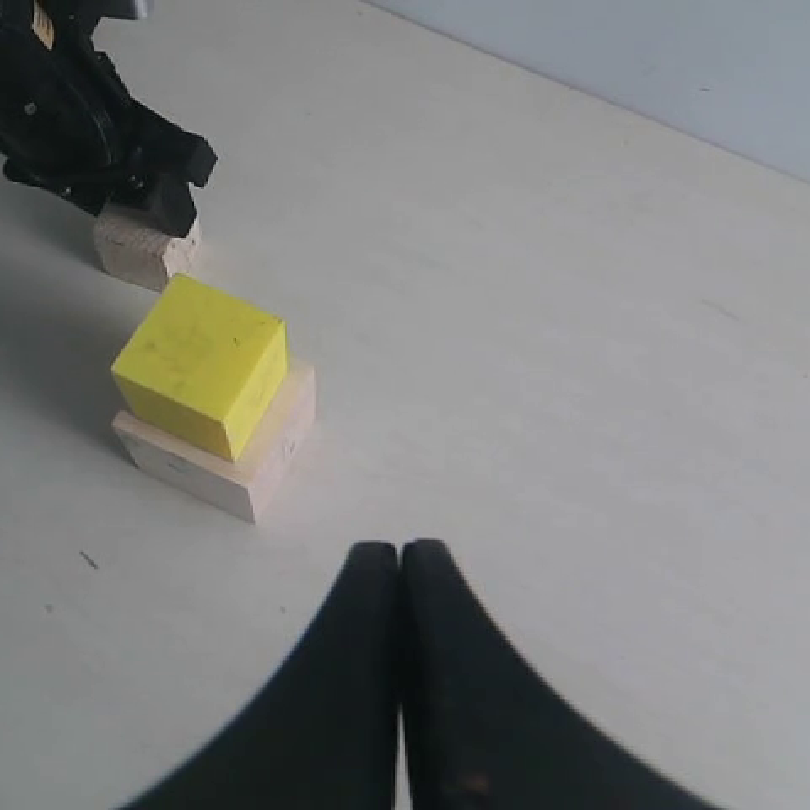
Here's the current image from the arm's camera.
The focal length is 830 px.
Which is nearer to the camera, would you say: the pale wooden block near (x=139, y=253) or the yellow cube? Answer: The yellow cube.
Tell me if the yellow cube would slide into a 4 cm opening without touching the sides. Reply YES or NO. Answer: NO.
